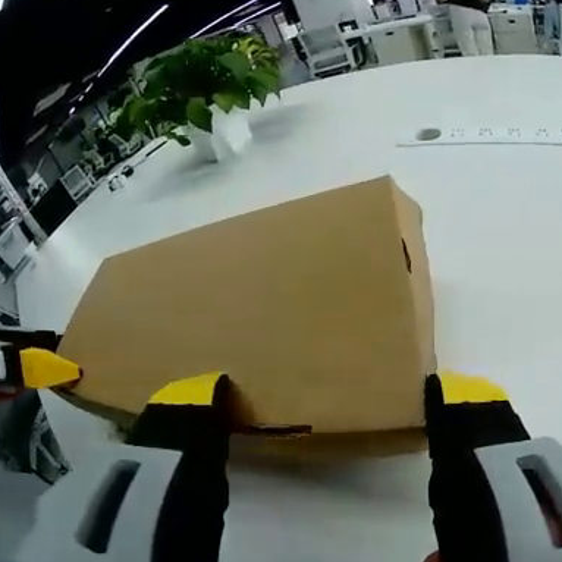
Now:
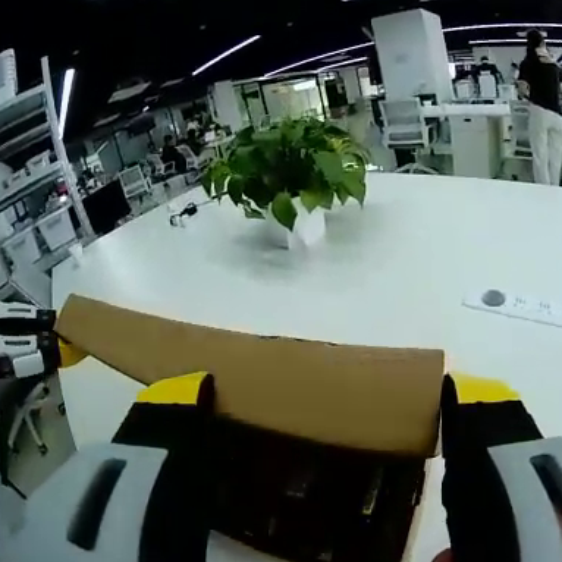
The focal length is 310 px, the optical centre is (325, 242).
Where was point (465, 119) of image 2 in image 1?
[387, 33]
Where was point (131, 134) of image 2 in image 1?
[63, 141]
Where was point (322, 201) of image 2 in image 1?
[237, 101]
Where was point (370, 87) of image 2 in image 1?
[289, 29]
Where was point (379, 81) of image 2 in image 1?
[296, 19]
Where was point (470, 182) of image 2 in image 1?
[395, 67]
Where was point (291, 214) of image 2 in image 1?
[206, 115]
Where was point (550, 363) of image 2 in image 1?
[507, 171]
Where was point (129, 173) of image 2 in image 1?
[71, 176]
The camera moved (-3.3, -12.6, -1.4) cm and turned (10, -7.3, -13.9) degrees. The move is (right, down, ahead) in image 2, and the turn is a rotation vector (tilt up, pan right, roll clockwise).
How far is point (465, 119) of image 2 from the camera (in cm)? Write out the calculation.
Same point in image 1: (387, 33)
Lens distortion: too large to triangulate
Depth ≈ 259.6 cm
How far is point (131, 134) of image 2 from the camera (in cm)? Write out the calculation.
Same point in image 1: (63, 141)
Lens distortion: too large to triangulate
Depth ≈ 519.7 cm
